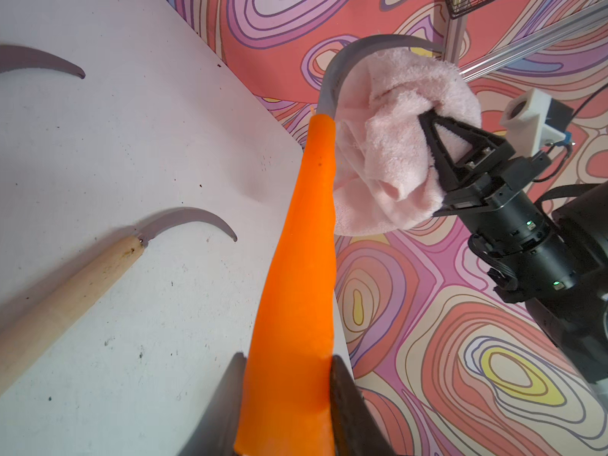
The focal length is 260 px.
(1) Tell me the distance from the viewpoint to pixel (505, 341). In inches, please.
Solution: That's 25.0 in.
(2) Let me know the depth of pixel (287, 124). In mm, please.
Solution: Looks like 774 mm.
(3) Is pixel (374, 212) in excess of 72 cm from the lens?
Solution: no
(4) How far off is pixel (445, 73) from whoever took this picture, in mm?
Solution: About 253 mm.
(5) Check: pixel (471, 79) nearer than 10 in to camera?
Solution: no
